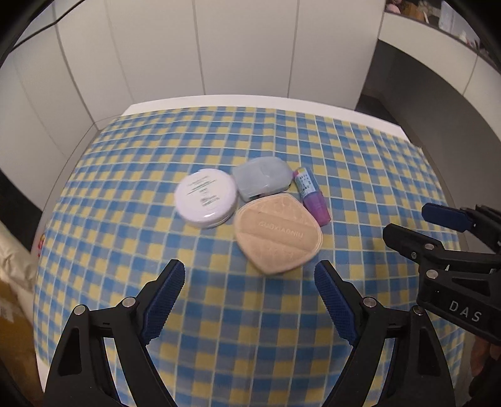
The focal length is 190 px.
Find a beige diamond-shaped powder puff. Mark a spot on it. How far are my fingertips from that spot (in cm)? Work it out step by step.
Where the fingertips would meet: pixel (248, 261), depth ≈ 13.1 cm
Beige diamond-shaped powder puff: pixel (277, 234), depth ≈ 14.0 cm
Ahead = object depth - fingertip depth = 14.0 - 13.1 = 0.9 cm
Right of the fingertips ≈ 2.1 cm
Down from the fingertips ≈ -1.8 cm
Distance = √(ahead² + right² + down²) = √(0.9² + 2.1² + (-1.8)²) = 2.9 cm
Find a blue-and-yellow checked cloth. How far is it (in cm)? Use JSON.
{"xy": [244, 337], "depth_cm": 11.9}
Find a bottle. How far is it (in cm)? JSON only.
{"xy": [312, 197], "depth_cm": 15.9}
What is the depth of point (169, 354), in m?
0.11
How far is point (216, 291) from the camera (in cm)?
13.6
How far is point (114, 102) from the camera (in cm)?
86.3
